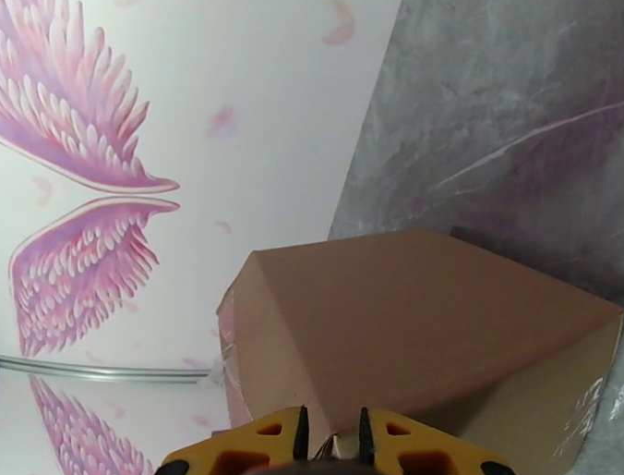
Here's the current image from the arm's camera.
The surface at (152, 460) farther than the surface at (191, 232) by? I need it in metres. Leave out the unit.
0.151
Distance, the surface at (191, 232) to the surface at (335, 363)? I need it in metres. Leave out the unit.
0.557
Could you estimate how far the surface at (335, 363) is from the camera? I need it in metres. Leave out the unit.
0.139
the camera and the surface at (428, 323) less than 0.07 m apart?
Nope
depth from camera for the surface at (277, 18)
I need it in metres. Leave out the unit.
0.423
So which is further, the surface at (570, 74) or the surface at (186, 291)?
surface at (186, 291)
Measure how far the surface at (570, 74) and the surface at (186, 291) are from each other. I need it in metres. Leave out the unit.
0.737
